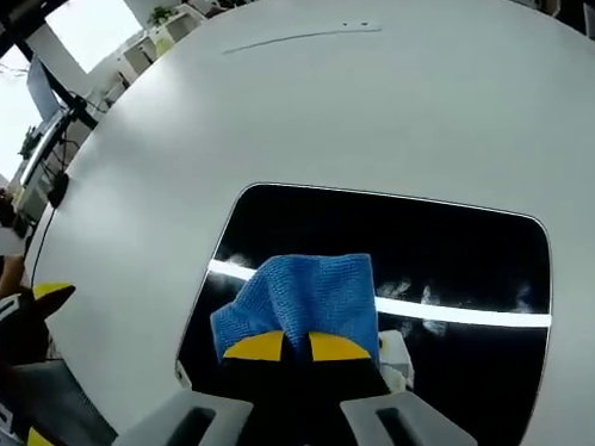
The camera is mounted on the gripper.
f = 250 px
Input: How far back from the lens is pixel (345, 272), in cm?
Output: 11.2 cm
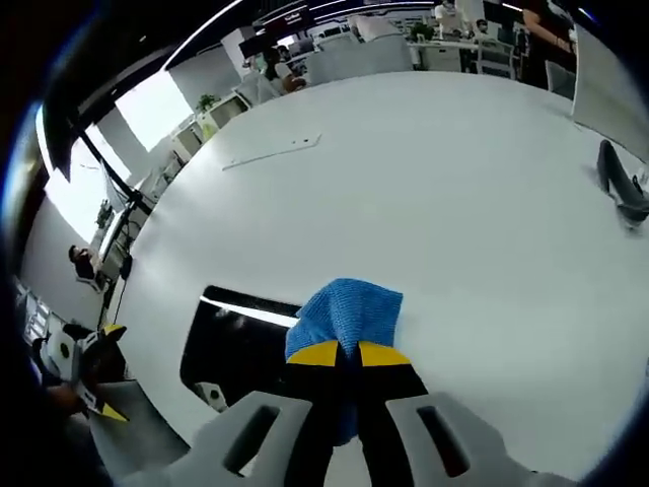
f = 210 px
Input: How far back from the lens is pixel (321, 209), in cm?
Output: 28.8 cm
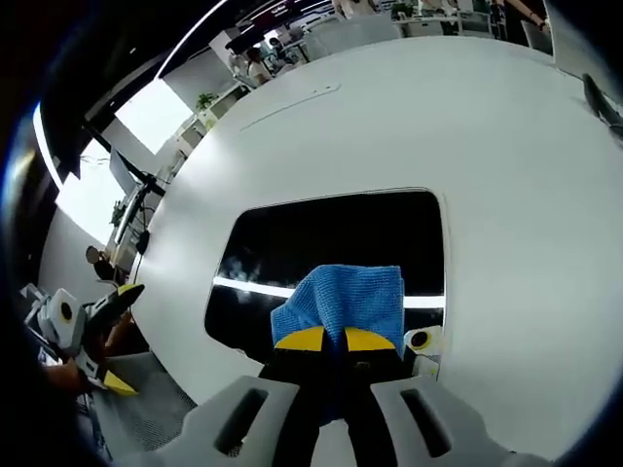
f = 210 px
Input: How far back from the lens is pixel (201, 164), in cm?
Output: 51.0 cm
